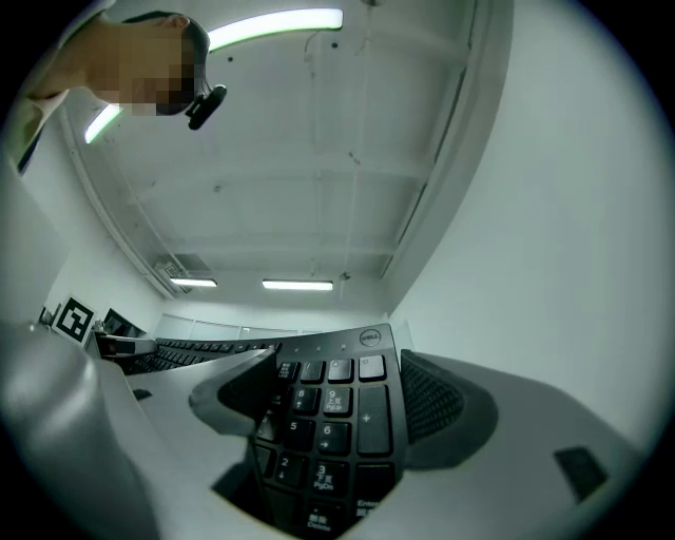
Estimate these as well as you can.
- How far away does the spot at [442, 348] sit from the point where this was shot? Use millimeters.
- It's roughly 1287 millimeters from the lens.
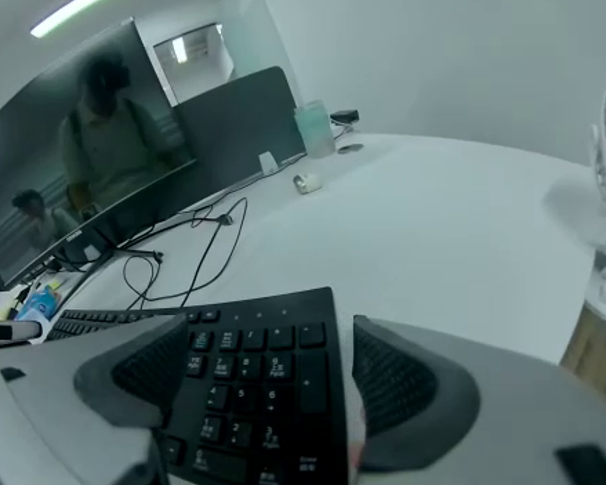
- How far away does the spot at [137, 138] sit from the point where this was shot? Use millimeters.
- It's roughly 275 millimeters from the lens.
